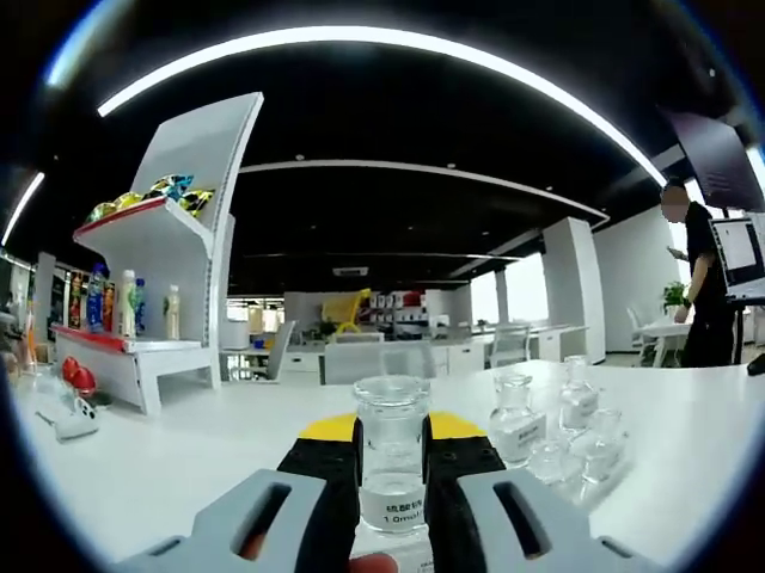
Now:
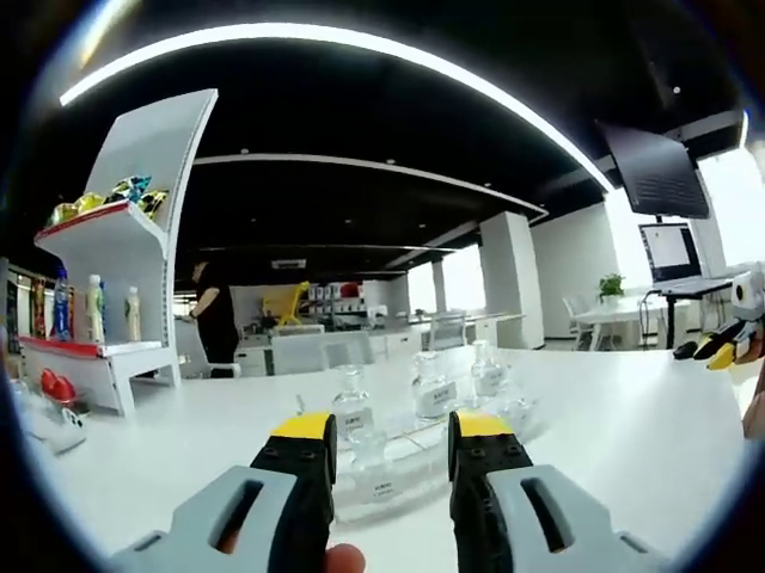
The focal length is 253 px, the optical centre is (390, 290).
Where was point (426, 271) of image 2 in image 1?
[489, 280]
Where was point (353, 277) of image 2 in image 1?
[415, 286]
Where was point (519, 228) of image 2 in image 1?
[582, 235]
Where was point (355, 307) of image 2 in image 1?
[417, 316]
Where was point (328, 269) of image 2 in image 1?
[389, 277]
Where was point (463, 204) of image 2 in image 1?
[525, 210]
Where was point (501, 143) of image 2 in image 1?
[559, 143]
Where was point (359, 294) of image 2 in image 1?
[421, 303]
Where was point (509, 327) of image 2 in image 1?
[572, 340]
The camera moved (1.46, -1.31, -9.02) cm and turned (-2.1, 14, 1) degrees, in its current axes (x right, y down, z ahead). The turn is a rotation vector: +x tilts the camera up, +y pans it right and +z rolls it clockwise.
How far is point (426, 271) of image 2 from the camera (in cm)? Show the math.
In image 1: (489, 280)
Lens distortion: small
With the camera's turn undone = (489, 280) rotated by (2.1, -14, -1) degrees = (423, 270)
Disparity in x = 423 - 426 = -3 px, too small to triangulate
Depth ≈ 589.9 cm
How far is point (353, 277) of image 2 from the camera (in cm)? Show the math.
In image 1: (415, 286)
Lens distortion: small
With the camera's turn undone = (415, 286) rotated by (2.1, -14, -1) degrees = (353, 277)
Disparity in x = 353 - 353 = 0 px, too small to triangulate
Depth ≈ 577.1 cm
